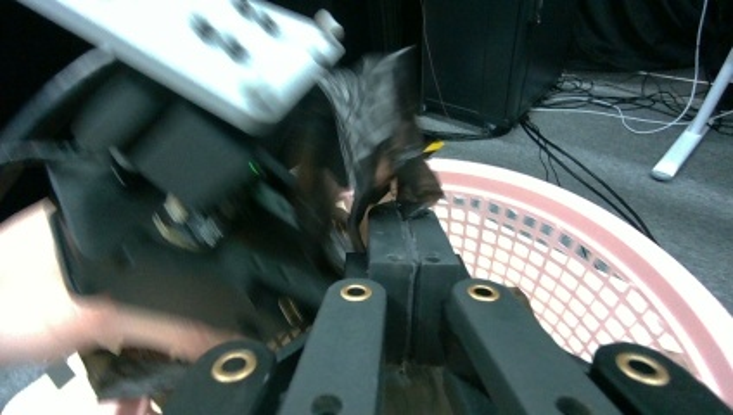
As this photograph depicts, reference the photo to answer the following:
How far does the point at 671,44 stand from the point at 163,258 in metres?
2.288

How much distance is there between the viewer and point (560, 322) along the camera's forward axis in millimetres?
242

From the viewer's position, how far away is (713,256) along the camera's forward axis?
3.872ft

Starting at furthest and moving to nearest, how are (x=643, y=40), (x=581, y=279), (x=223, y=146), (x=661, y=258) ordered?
(x=643, y=40), (x=581, y=279), (x=661, y=258), (x=223, y=146)

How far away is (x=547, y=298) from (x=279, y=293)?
0.196 m

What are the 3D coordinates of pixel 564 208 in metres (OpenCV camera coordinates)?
(0.115, 0.001, 0.216)

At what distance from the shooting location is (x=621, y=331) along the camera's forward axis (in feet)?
0.651

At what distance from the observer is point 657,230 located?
127.8cm

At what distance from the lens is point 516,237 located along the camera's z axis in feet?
0.814

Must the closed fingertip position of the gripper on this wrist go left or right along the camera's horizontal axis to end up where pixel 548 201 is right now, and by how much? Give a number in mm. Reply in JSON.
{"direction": "right", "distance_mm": 100}

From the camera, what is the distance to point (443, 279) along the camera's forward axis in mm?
80

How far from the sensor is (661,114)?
1739 millimetres

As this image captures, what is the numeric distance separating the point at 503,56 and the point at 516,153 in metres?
0.425

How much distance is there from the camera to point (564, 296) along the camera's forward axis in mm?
234

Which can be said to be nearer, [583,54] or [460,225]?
[460,225]

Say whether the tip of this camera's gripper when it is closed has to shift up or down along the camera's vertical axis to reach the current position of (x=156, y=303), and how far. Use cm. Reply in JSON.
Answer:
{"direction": "down", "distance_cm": 2.3}

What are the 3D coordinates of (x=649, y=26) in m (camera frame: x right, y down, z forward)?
(1.292, -0.823, 1.701)

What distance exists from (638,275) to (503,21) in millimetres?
1499

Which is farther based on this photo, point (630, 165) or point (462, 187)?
point (630, 165)

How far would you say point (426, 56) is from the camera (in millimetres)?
1702

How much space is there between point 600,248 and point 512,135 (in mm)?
1727

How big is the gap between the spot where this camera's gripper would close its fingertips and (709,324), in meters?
0.145

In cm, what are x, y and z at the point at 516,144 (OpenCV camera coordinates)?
(69.5, -29.0, 173.5)

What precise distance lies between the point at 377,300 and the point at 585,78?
2405 millimetres

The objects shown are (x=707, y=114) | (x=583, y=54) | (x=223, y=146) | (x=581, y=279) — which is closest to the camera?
(x=223, y=146)

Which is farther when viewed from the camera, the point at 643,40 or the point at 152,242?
the point at 643,40

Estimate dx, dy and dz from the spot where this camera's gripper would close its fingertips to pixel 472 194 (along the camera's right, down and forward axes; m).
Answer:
(0.063, -0.015, 0.139)
